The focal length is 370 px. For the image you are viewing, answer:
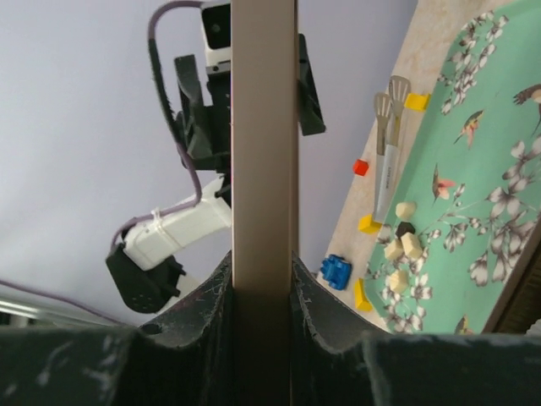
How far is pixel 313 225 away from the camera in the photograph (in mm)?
951

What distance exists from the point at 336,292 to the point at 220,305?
0.702 metres

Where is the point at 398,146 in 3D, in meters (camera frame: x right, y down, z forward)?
(0.239, -0.105, 0.678)

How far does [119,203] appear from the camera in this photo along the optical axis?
0.897m

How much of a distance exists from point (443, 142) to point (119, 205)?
0.731 meters

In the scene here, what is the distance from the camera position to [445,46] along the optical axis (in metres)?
0.609

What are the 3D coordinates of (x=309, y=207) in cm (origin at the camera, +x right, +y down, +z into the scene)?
(10.1, 1.2, 93.7)

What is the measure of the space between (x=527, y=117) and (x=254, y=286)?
41.2 cm

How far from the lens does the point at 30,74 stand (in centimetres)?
80.4

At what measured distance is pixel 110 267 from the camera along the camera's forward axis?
52.1 cm

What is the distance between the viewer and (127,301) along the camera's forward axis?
0.092 m

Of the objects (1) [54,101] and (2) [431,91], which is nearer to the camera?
(2) [431,91]

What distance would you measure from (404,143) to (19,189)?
87.1cm

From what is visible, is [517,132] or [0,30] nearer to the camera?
[517,132]

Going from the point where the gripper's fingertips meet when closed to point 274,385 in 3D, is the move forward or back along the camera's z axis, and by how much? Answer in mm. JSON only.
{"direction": "back", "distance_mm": 46}

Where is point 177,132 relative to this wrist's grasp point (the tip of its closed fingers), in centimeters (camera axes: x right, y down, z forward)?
(-10.8, -10.5, 28.5)

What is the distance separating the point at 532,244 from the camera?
281 millimetres

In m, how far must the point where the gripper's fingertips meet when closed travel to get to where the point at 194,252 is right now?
0.824

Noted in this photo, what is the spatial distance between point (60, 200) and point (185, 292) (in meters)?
0.489

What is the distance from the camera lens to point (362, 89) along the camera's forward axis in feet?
2.843

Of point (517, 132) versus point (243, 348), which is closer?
point (243, 348)

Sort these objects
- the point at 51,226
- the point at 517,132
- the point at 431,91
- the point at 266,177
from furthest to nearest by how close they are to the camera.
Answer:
the point at 51,226 > the point at 431,91 > the point at 517,132 > the point at 266,177

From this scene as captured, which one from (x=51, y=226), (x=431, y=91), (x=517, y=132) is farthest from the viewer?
(x=51, y=226)

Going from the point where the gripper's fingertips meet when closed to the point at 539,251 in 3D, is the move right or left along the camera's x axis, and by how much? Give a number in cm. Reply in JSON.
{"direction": "right", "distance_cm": 21.2}

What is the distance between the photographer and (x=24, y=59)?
795 millimetres

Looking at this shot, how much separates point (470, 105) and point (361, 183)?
34.2cm

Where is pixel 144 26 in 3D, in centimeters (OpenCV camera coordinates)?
(-27.5, -38.3, 79.5)
